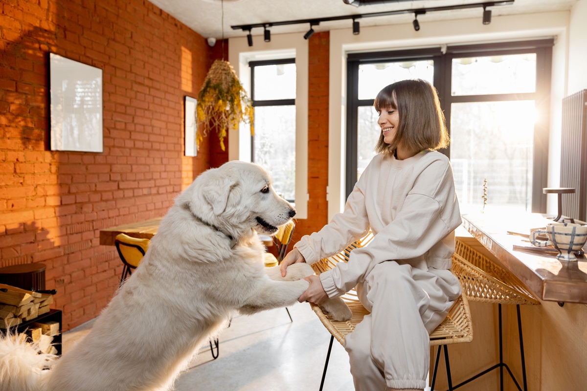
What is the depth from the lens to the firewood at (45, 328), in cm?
246.3
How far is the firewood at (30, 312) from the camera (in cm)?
237.3
